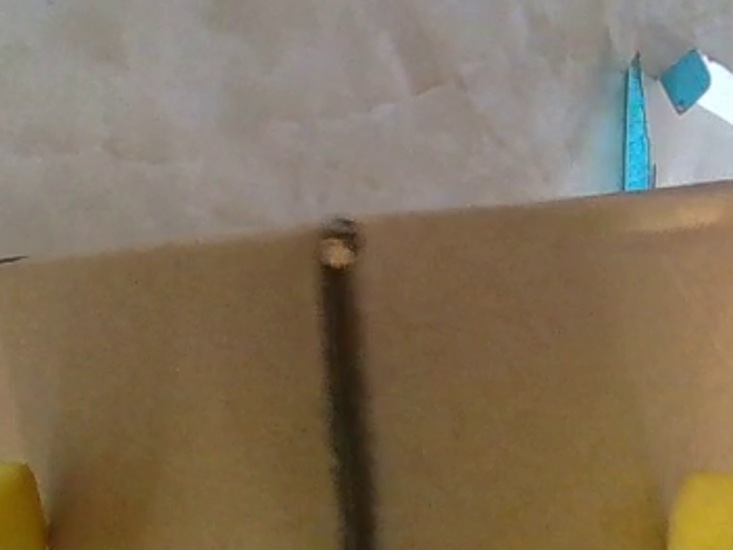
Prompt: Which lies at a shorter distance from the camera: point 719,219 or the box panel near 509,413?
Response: box panel near 509,413

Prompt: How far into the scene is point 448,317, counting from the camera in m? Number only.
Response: 0.075

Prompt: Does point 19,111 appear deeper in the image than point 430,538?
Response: yes

